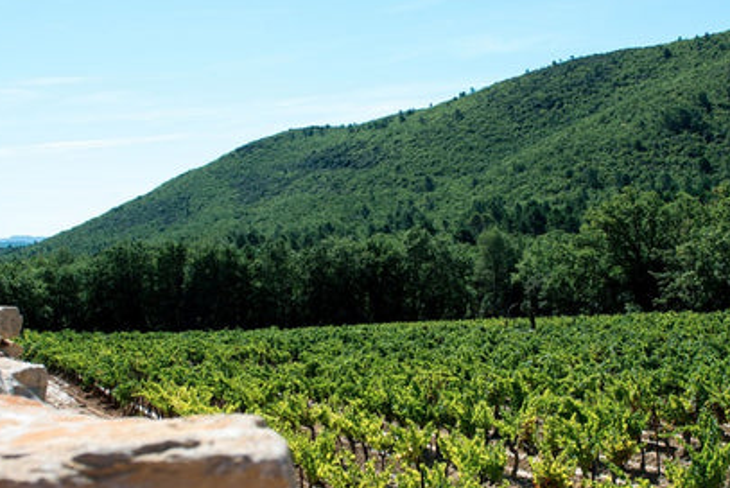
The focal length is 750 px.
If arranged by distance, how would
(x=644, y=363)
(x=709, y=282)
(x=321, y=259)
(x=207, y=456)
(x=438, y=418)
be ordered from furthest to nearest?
(x=321, y=259), (x=709, y=282), (x=644, y=363), (x=438, y=418), (x=207, y=456)

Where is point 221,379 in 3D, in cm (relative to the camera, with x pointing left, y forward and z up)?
(503, 2652, -477)

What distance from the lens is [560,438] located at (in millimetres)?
15058

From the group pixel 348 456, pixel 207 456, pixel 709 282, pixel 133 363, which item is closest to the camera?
pixel 207 456

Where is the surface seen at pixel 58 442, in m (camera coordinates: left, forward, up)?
(1.07, 2.66, -0.69)

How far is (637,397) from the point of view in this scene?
19656mm

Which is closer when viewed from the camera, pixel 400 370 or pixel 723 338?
pixel 400 370

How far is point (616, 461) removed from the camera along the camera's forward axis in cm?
1453

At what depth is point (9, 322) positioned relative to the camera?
1208cm

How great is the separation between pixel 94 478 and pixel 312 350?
129 ft

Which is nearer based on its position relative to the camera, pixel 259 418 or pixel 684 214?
pixel 259 418

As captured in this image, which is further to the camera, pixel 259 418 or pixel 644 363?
pixel 644 363

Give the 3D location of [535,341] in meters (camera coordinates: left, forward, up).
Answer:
(-8.57, 37.14, -4.92)

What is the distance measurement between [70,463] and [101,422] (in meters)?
0.46

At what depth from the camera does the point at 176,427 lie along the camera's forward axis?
2759 millimetres

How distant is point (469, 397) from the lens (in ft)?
70.5

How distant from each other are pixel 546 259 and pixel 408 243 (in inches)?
583

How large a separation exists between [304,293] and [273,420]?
58468 millimetres

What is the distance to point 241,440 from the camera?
2.66m

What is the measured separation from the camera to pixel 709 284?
61068 millimetres

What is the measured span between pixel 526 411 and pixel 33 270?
233ft

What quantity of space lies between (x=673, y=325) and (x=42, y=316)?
2280 inches

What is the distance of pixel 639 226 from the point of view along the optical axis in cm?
6856
